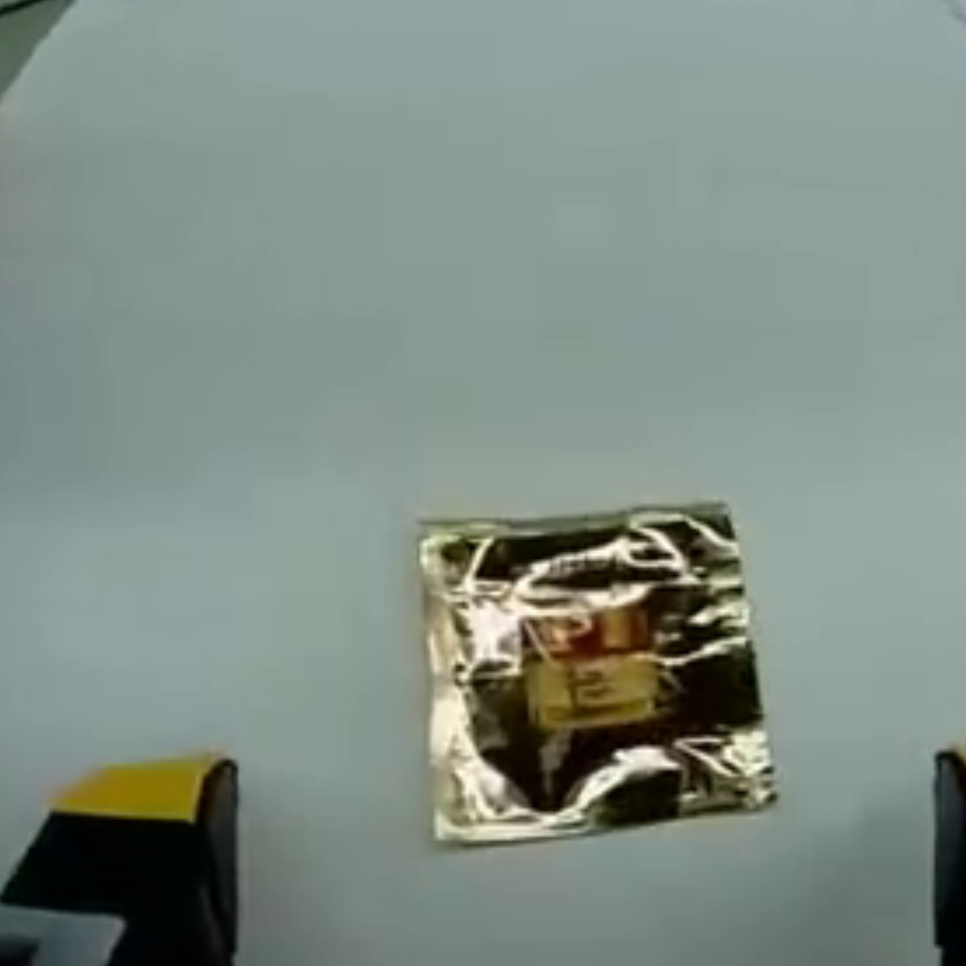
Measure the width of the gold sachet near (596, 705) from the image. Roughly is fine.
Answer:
6 cm or so.
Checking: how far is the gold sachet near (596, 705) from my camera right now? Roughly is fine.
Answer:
14 cm, roughly.
